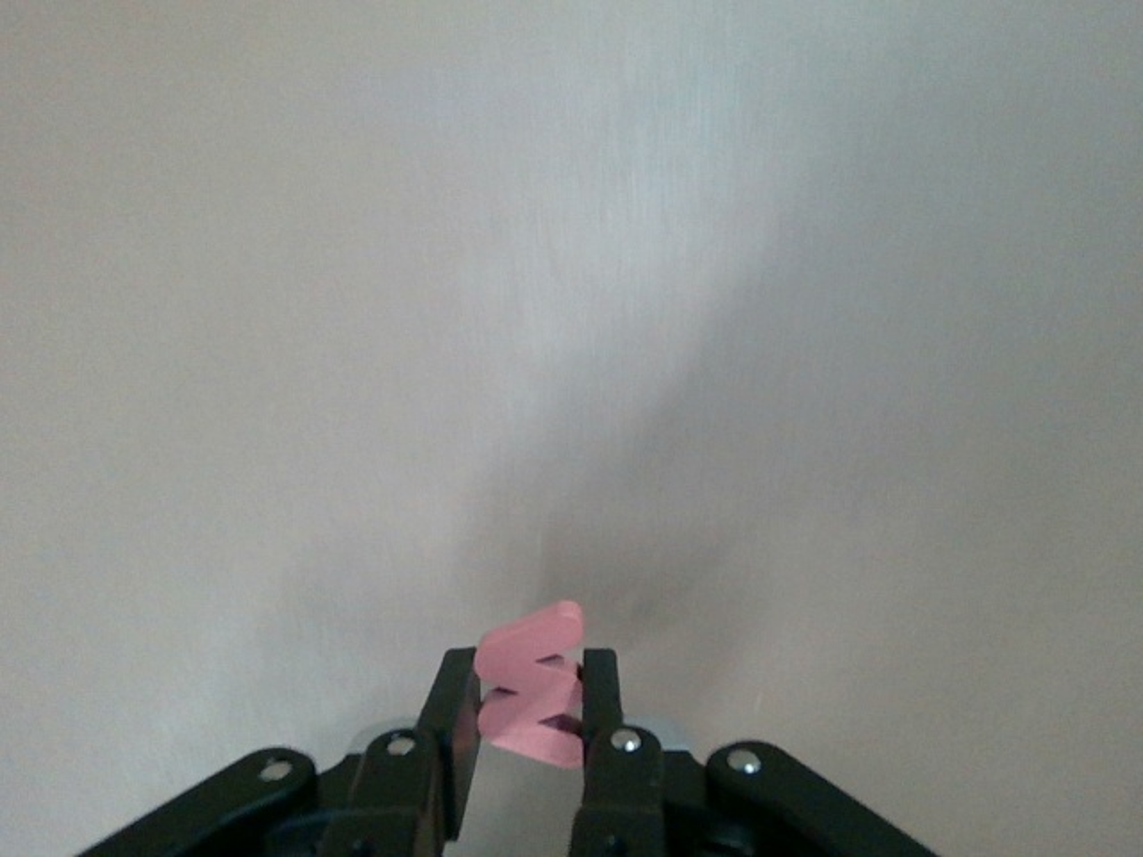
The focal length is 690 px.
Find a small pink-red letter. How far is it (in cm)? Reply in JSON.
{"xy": [536, 688], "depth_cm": 14.2}
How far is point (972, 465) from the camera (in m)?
0.199
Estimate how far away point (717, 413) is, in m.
0.198
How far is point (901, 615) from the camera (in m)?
0.198
